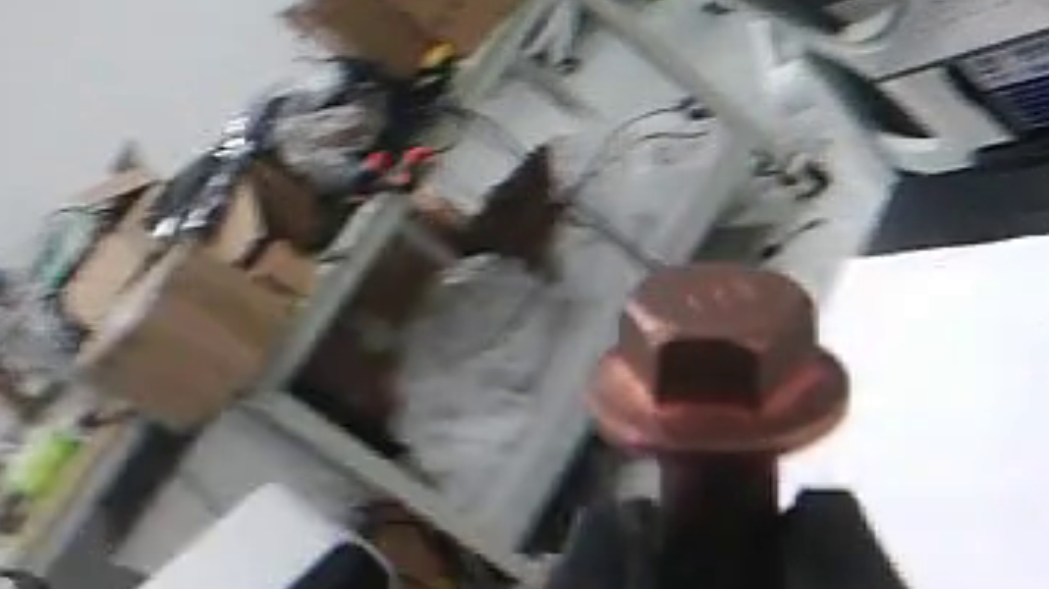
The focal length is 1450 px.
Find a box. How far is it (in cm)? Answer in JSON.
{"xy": [193, 334], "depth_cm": 271.6}
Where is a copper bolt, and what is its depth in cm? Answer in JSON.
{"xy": [714, 384], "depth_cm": 10.1}
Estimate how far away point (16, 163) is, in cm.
425.5
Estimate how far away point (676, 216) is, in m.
3.202
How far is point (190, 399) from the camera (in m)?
2.716
